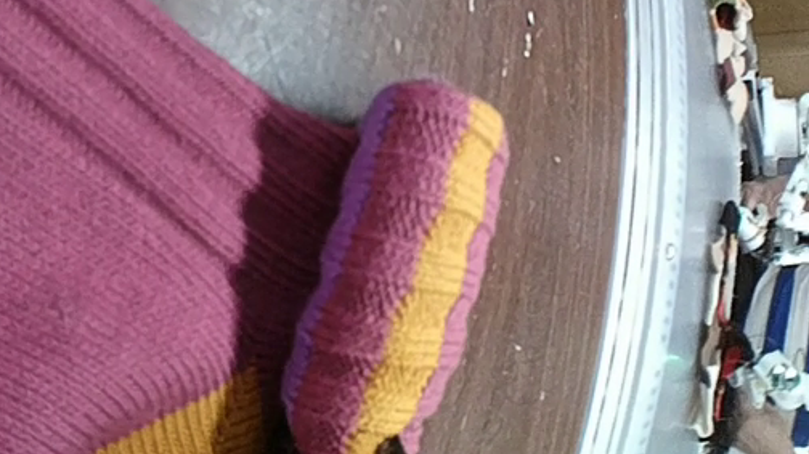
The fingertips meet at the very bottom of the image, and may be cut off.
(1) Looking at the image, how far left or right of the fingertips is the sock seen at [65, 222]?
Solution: 3.6 cm to the left to line up with the sock seen at [65, 222].
